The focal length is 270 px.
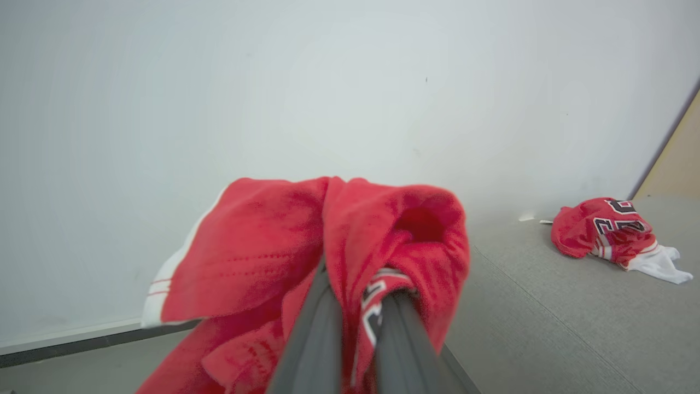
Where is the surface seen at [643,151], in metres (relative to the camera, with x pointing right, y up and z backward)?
(1.329, 0.262, -1.129)

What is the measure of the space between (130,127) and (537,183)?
1.13m

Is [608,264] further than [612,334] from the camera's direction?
Yes

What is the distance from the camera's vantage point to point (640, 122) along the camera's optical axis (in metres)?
0.99

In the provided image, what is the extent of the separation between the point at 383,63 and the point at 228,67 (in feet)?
0.94

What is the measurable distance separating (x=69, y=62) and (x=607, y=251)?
0.90 m

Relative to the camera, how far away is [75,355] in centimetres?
55.6

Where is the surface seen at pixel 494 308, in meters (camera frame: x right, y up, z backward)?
(0.254, -0.173, -0.461)

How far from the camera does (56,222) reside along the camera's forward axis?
0.44 m

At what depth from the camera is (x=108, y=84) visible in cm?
38.2

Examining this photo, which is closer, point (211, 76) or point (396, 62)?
point (211, 76)

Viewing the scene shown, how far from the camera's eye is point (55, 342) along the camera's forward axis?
52.3 centimetres

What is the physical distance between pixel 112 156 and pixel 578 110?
1.20 meters

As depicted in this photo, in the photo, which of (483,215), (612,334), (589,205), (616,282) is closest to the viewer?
(612,334)

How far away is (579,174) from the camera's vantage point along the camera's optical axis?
1001mm

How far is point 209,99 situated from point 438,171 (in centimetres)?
55.5

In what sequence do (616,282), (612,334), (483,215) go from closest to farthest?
(612,334) → (616,282) → (483,215)

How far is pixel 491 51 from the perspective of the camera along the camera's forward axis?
23.48 inches

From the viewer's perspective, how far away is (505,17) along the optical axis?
0.57 metres

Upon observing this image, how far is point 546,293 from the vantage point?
42.0cm

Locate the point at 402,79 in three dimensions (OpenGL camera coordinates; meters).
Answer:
(0.110, 0.271, -0.553)

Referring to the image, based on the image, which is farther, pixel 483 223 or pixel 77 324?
pixel 483 223

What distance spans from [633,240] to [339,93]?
1.942 feet
